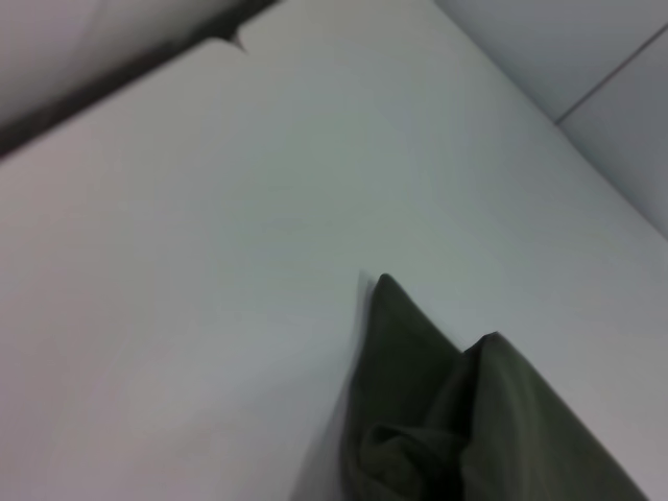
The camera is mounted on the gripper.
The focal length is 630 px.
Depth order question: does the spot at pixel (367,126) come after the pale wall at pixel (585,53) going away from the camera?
no

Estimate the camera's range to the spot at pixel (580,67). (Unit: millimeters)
955 millimeters

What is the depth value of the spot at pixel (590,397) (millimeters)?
478 millimeters

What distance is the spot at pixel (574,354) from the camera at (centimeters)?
50.7 centimeters

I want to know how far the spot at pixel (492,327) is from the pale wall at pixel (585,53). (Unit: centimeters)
66.1 centimeters

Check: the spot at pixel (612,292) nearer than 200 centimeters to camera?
yes

